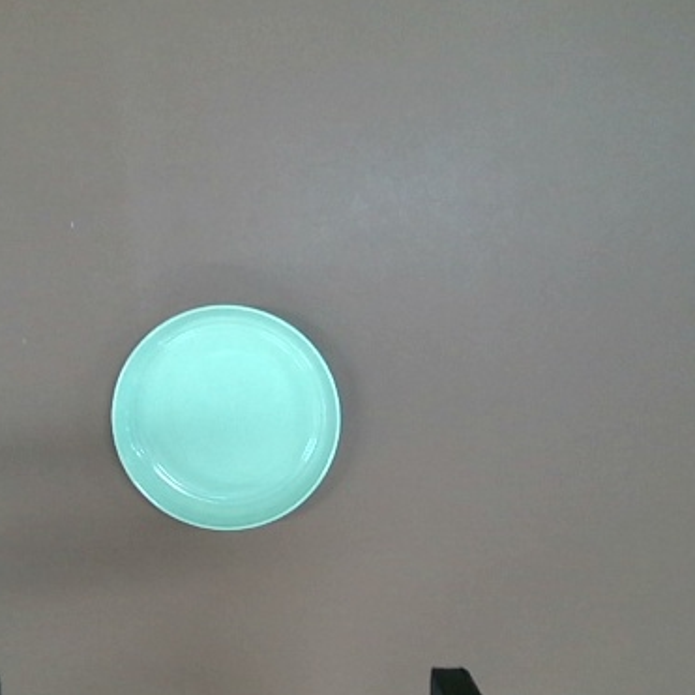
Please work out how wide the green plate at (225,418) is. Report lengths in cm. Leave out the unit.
20.1
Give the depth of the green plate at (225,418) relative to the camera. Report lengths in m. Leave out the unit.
0.651
